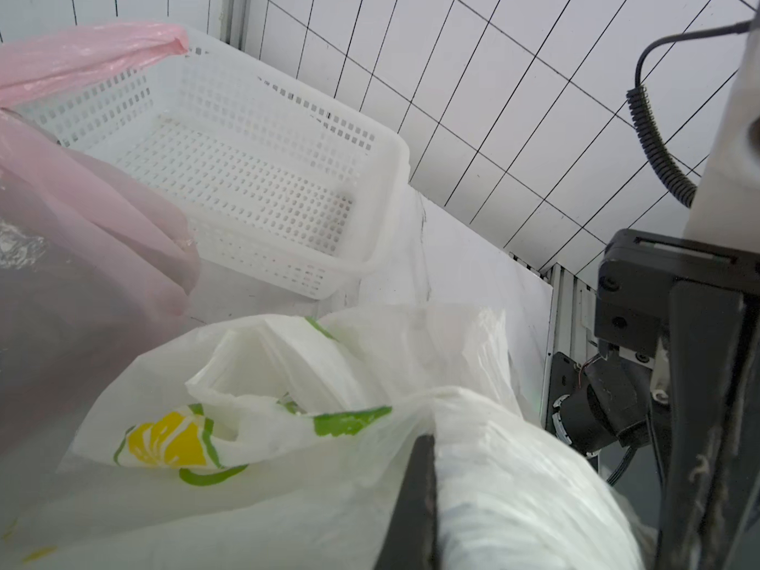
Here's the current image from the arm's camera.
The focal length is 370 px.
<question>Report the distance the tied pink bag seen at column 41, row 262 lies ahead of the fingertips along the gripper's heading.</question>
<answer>12.0 cm</answer>
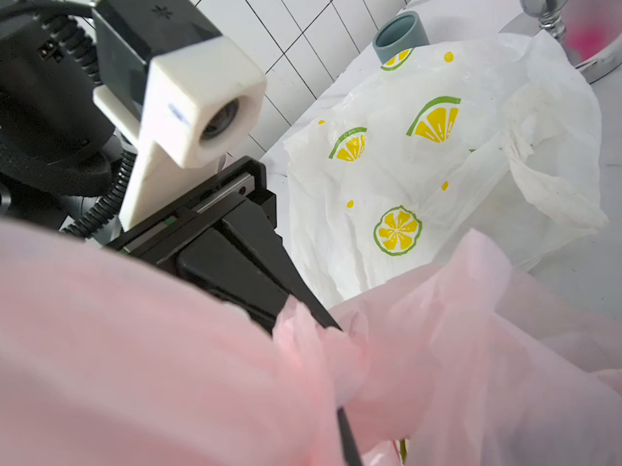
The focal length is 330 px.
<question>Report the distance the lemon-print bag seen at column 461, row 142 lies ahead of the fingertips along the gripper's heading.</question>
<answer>33.6 cm</answer>
